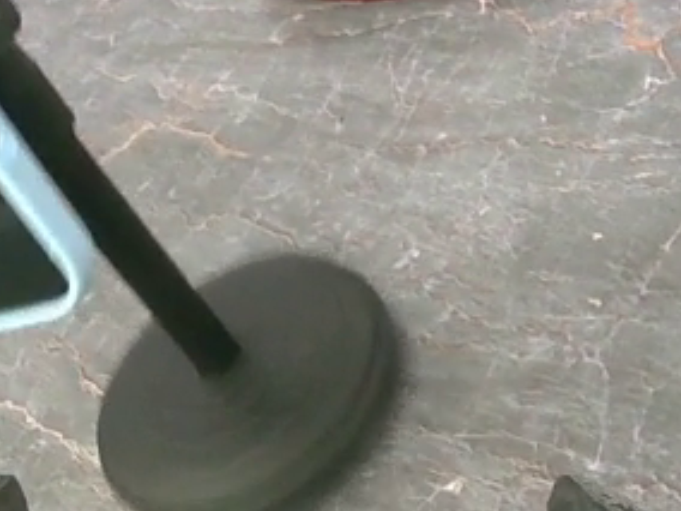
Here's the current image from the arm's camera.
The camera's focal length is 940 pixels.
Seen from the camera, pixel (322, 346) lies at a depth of 12.1 inches.
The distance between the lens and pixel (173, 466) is 11.9 inches.
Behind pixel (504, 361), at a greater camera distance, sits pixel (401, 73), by 4.4 inches.
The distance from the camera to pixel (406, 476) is 11.3 inches.
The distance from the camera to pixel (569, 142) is 13.6 inches.
